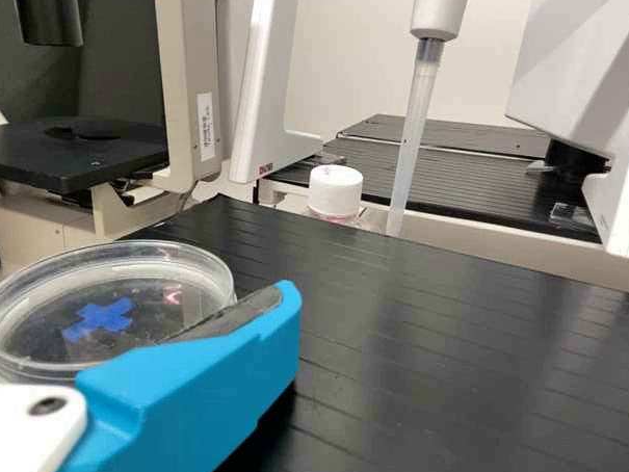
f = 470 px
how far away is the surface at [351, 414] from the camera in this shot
Its depth is about 0.170 m.

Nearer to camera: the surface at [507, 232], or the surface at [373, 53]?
That's the surface at [507, 232].

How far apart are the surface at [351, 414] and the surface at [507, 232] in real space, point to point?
Close to 0.251 m.

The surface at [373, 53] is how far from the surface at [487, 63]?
~0.254 m

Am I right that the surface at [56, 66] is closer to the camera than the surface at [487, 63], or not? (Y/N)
Y

